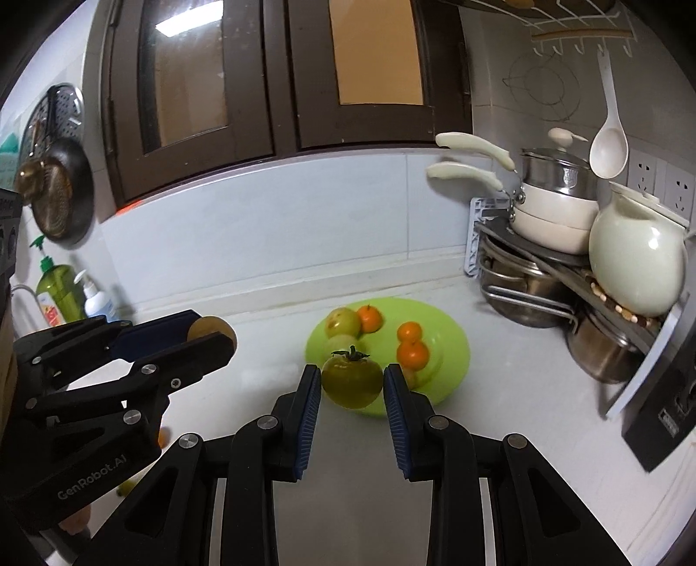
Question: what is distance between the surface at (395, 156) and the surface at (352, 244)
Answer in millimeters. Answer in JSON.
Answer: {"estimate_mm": 173}

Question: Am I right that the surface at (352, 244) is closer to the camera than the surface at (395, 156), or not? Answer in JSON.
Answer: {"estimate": false}

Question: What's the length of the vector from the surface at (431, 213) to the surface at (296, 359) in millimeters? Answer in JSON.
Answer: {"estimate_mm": 346}

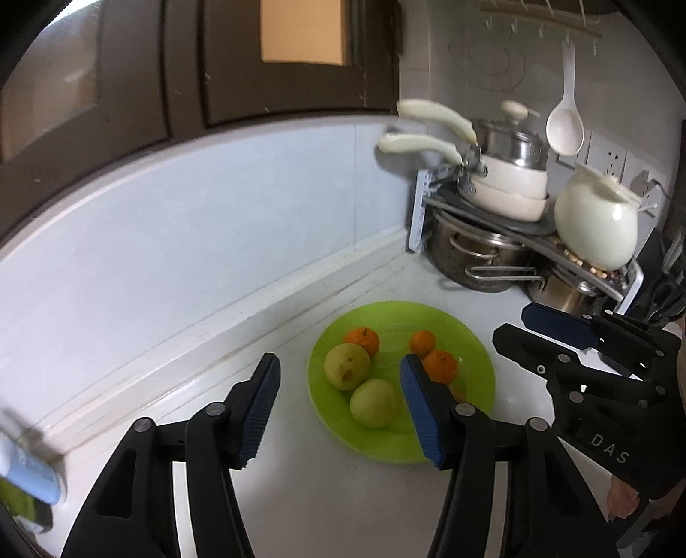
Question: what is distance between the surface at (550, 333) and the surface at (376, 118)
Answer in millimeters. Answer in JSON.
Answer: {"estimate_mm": 384}

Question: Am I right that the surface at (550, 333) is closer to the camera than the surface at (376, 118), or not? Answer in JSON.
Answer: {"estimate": true}

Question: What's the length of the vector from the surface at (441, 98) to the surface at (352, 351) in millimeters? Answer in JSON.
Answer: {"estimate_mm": 460}

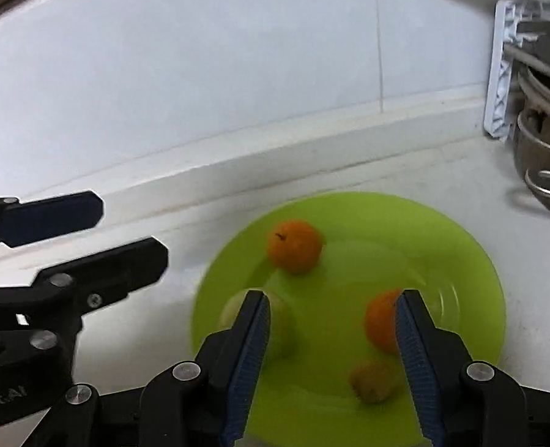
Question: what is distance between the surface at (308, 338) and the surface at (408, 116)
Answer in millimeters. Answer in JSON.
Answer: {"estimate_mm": 246}

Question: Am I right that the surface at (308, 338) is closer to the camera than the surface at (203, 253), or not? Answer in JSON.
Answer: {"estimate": true}

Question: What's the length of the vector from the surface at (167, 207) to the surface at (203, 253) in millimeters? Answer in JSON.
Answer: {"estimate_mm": 81}

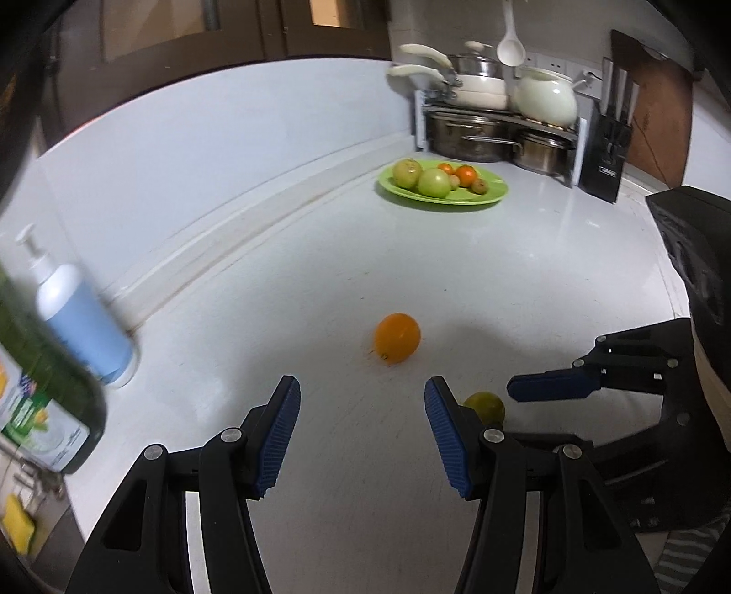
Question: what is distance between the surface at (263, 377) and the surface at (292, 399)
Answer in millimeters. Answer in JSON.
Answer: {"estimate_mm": 113}

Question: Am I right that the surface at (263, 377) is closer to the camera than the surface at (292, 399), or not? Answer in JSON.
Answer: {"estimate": false}

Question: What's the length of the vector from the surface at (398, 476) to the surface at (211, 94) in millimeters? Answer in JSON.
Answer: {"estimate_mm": 431}

